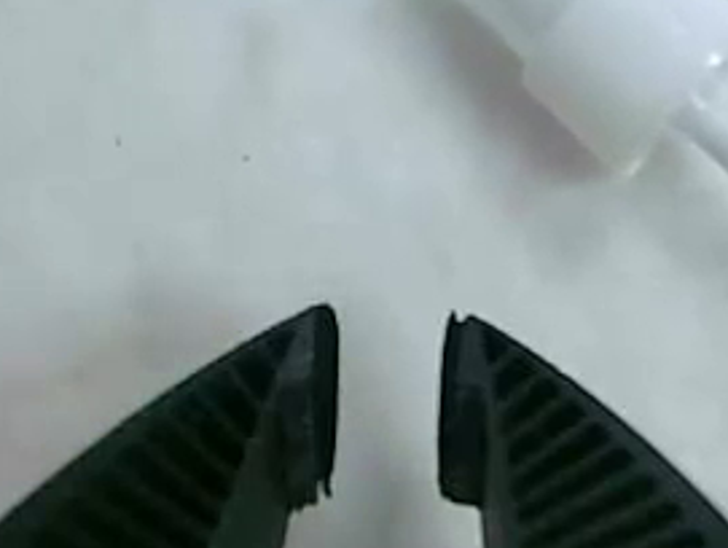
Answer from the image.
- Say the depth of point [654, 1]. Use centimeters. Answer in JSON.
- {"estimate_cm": 13.2}
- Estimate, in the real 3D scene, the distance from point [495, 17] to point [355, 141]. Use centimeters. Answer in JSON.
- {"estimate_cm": 2.5}
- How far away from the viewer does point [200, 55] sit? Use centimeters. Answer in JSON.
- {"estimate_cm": 16.0}
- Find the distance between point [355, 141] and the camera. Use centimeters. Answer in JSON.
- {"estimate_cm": 15.5}
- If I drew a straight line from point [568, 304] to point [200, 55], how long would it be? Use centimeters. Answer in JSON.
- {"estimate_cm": 5.9}
